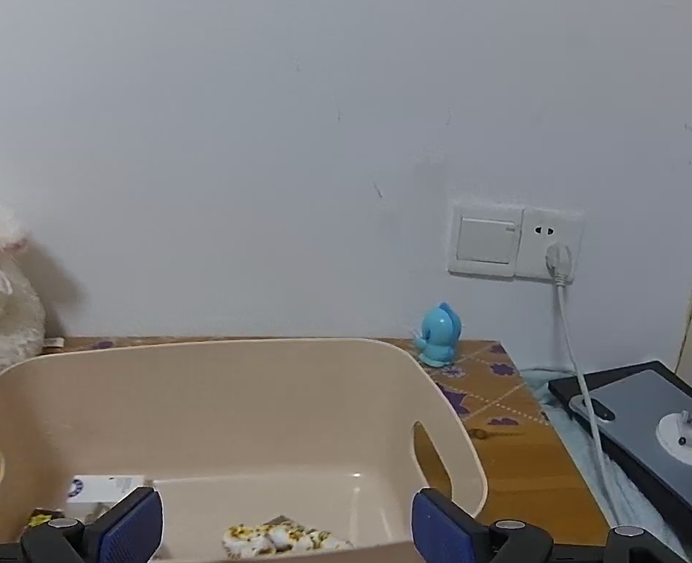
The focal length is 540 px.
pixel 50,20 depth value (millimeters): 523
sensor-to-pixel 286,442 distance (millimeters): 392
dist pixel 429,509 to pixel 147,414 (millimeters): 299
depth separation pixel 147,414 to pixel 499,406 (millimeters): 160
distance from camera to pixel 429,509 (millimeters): 123
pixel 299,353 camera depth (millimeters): 377
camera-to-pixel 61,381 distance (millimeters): 347
